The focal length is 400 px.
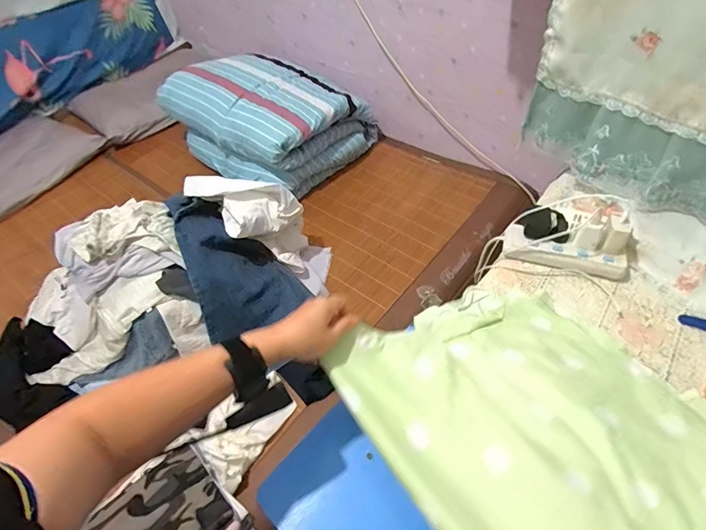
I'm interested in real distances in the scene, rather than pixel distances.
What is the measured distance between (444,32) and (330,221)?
695 mm

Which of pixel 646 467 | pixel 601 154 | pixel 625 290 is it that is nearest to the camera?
pixel 646 467

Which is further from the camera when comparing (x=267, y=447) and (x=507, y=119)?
(x=507, y=119)

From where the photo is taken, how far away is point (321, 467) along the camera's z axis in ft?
1.76

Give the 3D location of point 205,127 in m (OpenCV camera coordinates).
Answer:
(-0.528, -0.491, 1.424)

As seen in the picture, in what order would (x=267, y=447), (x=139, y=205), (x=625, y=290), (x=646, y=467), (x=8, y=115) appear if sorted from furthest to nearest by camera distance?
(x=8, y=115) → (x=139, y=205) → (x=267, y=447) → (x=625, y=290) → (x=646, y=467)

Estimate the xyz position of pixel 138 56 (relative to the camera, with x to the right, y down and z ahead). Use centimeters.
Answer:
(-110.6, -107.5, 205.8)

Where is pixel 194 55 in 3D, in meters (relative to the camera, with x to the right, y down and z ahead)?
(-0.858, -1.132, 2.155)

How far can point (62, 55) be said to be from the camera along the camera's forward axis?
1.71 m

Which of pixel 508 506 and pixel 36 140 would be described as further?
pixel 36 140

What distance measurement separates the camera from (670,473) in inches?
18.53

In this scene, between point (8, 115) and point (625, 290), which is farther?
point (8, 115)

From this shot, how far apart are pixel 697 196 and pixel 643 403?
0.42 meters

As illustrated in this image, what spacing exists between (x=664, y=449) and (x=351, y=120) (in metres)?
1.25

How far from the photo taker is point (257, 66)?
1463mm

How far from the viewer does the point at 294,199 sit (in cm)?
105.7

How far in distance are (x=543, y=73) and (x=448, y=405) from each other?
0.69 meters

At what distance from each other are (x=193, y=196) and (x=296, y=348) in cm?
73.8

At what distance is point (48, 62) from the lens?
1.71m

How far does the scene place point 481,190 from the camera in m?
1.37

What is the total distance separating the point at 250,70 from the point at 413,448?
139.6 cm

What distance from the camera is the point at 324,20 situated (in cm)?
156.1

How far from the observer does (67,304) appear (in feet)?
3.36
